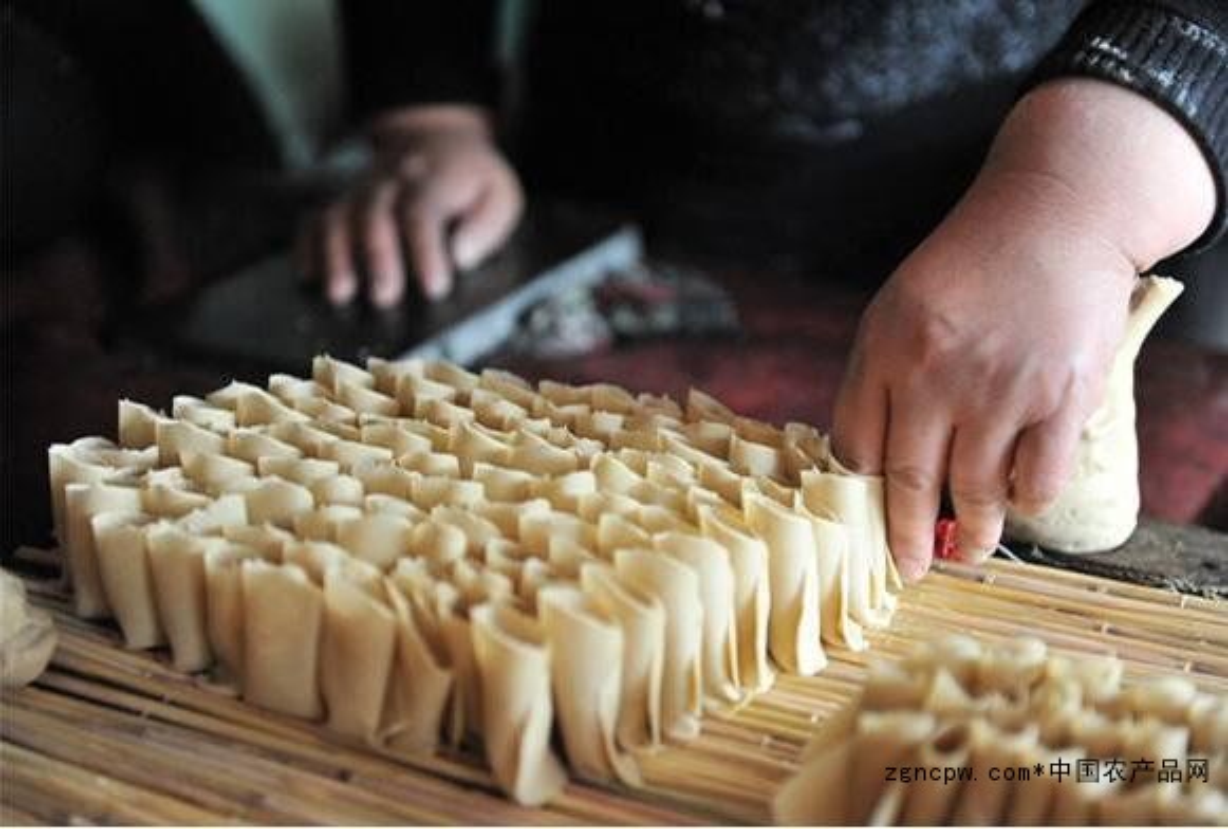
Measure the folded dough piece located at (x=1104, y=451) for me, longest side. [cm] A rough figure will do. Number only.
9
